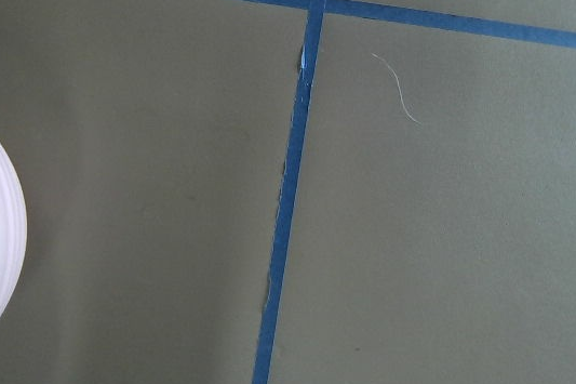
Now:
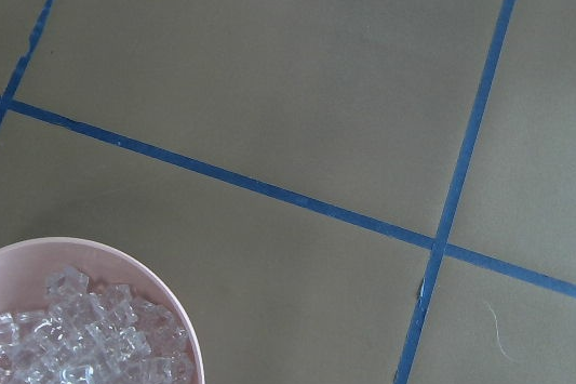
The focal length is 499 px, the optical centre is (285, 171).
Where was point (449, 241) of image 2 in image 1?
out of view
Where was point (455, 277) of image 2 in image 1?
[342, 37]
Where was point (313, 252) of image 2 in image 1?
[162, 39]
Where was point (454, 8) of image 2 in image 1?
out of view
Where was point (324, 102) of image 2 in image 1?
out of view
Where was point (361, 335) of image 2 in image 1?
[236, 128]
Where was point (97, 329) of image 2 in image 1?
out of view
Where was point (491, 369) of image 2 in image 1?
[397, 138]
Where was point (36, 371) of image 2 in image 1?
out of view
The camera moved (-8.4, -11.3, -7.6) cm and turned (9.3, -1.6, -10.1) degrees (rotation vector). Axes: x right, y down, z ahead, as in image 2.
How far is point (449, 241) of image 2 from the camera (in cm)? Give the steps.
In image 1: out of view, so can't triangulate
Estimated depth ~ 41.9 cm
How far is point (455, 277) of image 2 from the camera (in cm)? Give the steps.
In image 1: (342, 37)
Lens distortion: small
With the camera's turn undone = (342, 37) rotated by (-9.3, 1.6, 10.1) degrees = (369, 133)
Shift in y = 133 - 277 = -144 px
Pixels from centre = 133 - 171 = -38 px
Depth = (focal length * move down - pixels from centre * move ahead) / shift = (499 * (-11.3) - (-38) * (-7.6)) / (-144) = (-5638.7 - 288.8) / (-144) = -5927.5 / (-144) = 41.2 cm
